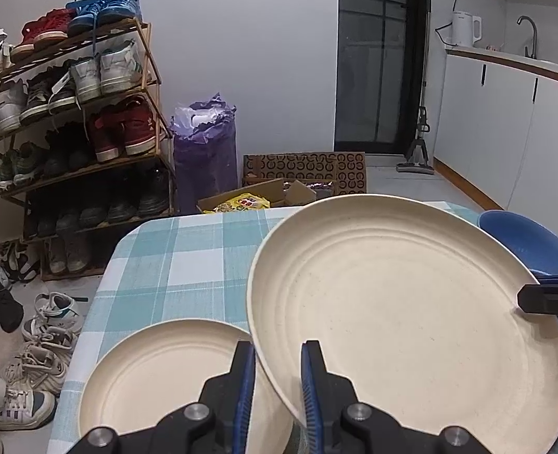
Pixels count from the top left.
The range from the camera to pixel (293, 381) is 0.13 m.
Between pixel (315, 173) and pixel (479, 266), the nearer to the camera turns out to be pixel (479, 266).
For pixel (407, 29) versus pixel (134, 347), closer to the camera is pixel (134, 347).
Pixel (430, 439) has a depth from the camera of 0.06 m.
